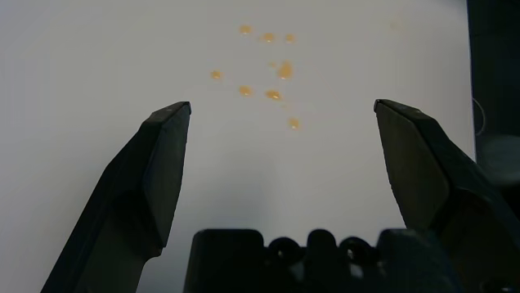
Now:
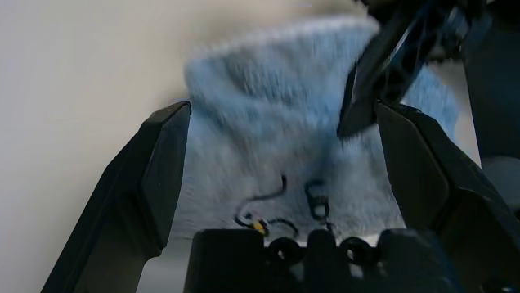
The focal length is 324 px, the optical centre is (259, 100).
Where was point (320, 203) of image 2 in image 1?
moved
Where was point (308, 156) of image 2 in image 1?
moved
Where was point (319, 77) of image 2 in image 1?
moved
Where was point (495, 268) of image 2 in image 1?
on the gripper
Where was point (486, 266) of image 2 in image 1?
on the gripper
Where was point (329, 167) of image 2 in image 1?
moved
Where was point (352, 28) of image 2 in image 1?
moved
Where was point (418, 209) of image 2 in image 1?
on the gripper
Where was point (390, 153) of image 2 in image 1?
on the gripper
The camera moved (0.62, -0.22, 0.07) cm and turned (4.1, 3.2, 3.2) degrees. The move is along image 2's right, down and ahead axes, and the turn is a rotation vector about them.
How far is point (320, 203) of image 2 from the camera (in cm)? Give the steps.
Same point in image 1: it moved, so can't triangulate
Depth by eye ≈ 15.6 cm
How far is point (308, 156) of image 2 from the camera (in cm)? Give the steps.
Same point in image 1: it moved, so can't triangulate
Depth by eye ≈ 15.2 cm
